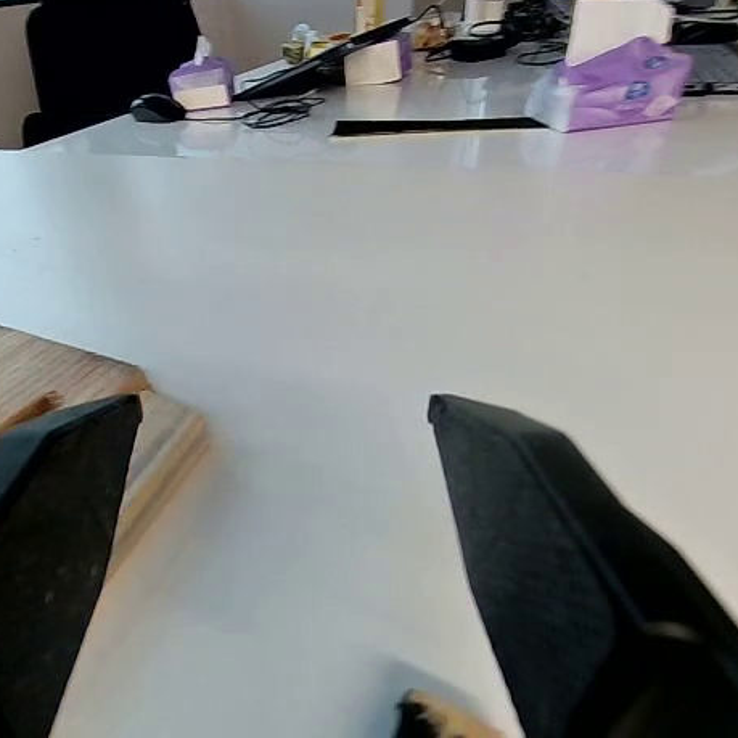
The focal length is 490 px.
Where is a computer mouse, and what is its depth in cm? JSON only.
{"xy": [156, 106], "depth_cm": 79.8}
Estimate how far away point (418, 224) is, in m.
0.376
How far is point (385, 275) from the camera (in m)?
0.318
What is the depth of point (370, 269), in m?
0.327
